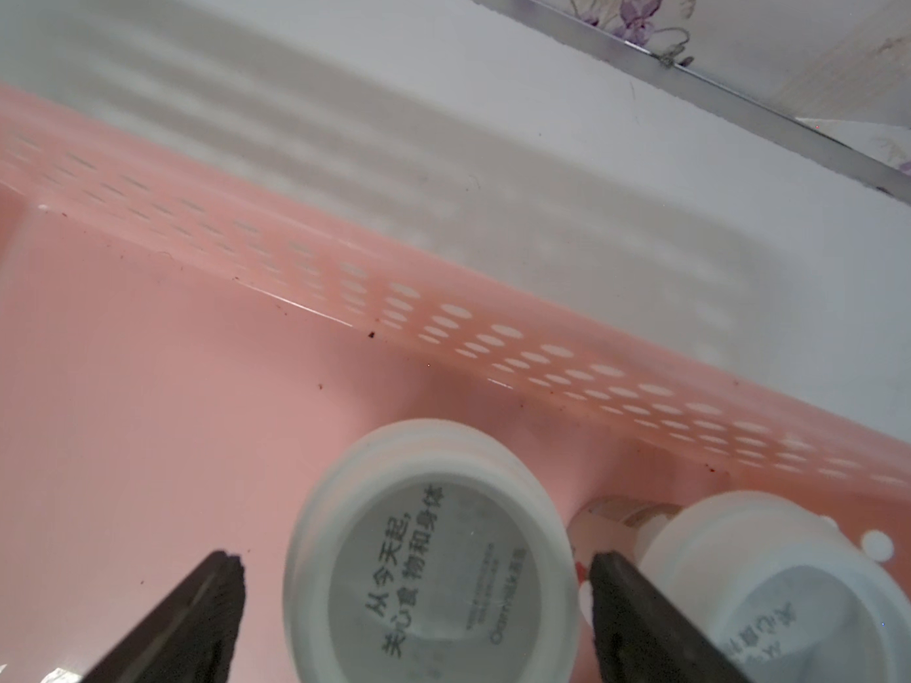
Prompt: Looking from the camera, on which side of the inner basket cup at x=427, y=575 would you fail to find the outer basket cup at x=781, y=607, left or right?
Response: Left.

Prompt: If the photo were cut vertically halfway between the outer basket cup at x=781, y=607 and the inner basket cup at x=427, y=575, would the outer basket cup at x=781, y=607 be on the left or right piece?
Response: Right.

